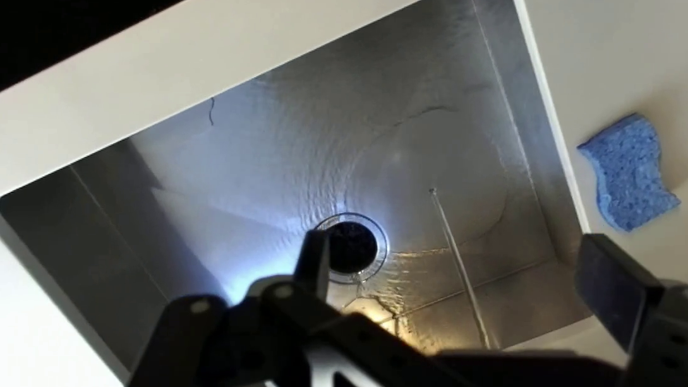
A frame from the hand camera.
### distance from camera to the spot at pixel <490, 65>? Roughly is fine.
58 centimeters

### distance from camera to the drain at <354, 247>? Roughly is fine.
68 centimeters

### distance from camera to the spot at pixel <187, 91>? Roughly is fine.
43 centimeters

### distance from camera to the spot at pixel <599, 33>? Roughly is fine.
42 centimeters

### distance from camera to the spot at pixel <407, 209>? Roughly is fine.
66 centimeters

